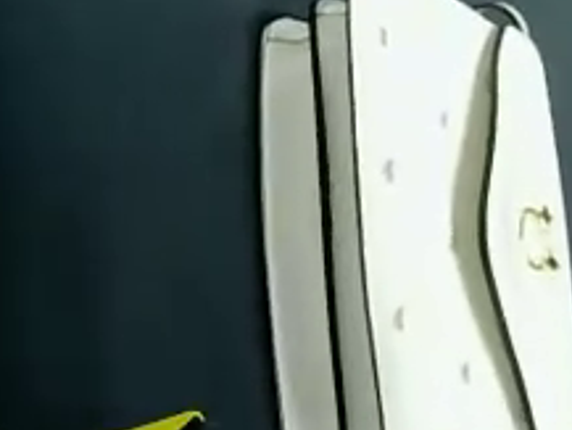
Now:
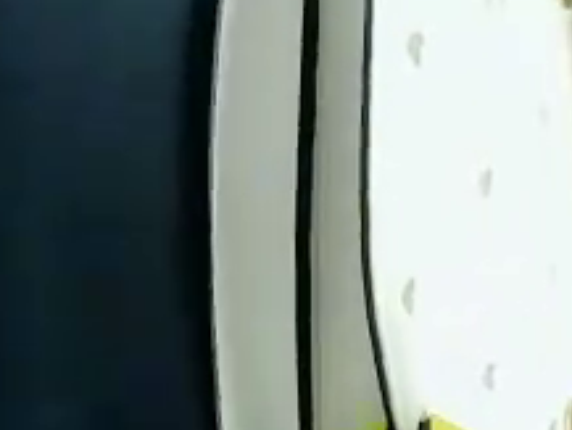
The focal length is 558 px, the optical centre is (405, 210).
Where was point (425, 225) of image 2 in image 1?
[415, 270]
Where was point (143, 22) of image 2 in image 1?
[215, 129]
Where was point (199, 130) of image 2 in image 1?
[260, 205]
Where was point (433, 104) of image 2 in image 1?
[419, 189]
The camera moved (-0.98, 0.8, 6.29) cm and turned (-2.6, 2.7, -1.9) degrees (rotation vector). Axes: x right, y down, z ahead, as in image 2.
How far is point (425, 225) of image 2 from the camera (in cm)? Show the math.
Match in image 1: (415, 270)
Lens distortion: small
Without the rotation = (415, 270) rotated by (2.6, -2.7, 1.9) degrees = (387, 244)
Shift in x = 387 − 425 = -38 px
Pixels from centre = 387 − 405 = -18 px
Depth = (focal length × move right − pixels from centre × move ahead) ÷ shift = (558 × (-0.98) − (-18) × 6.29) ÷ (-38) = (-546.84 − (-113.22)) ÷ (-38) = -433.62 ÷ (-38) = 11.4 cm
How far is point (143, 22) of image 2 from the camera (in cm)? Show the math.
Match in image 1: (215, 129)
Lens distortion: too large to triangulate
Depth ≈ 12.8 cm
